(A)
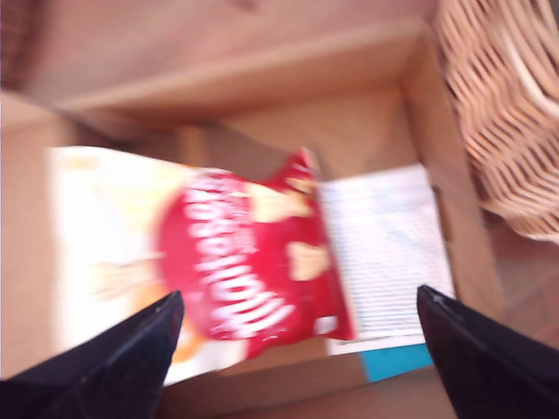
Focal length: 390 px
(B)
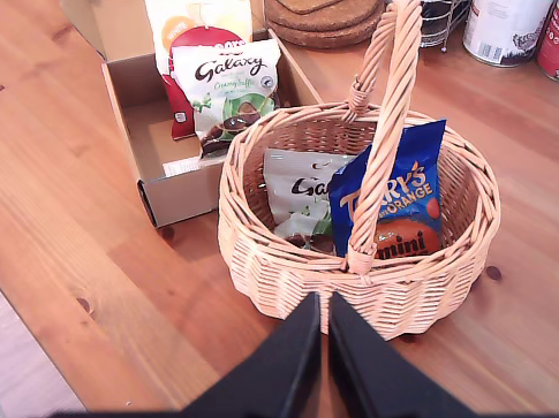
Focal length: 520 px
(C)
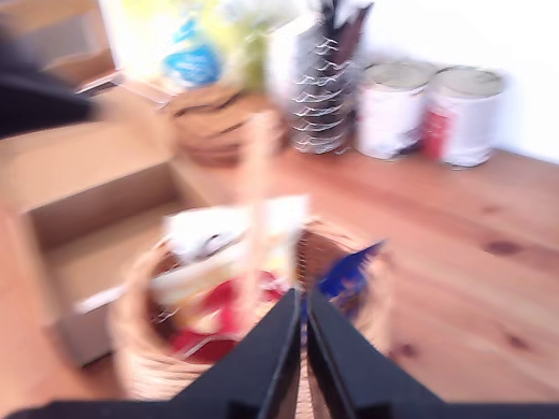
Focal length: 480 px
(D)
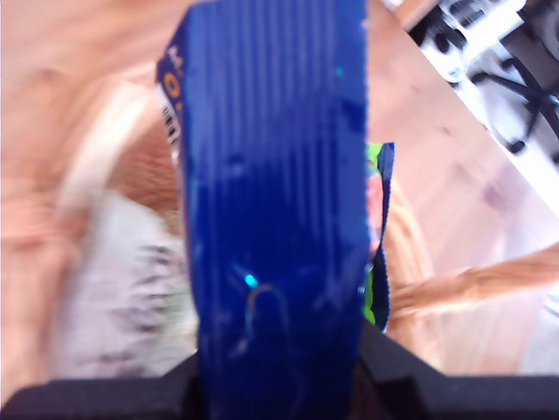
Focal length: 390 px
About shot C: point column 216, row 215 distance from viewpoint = 38.1 centimetres
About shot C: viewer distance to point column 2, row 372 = 48.5 centimetres
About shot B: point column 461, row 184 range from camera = 41.9 centimetres
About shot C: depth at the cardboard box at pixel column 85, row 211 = 61.9 centimetres
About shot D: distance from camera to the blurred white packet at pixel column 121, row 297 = 16.7 centimetres
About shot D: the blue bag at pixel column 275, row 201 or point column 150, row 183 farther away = point column 150, row 183
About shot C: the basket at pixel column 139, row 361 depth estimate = 35.2 centimetres
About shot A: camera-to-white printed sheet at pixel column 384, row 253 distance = 21.8 centimetres
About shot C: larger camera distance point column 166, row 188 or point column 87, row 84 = point column 87, row 84
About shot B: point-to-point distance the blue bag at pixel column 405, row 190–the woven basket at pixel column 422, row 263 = 8.0 centimetres
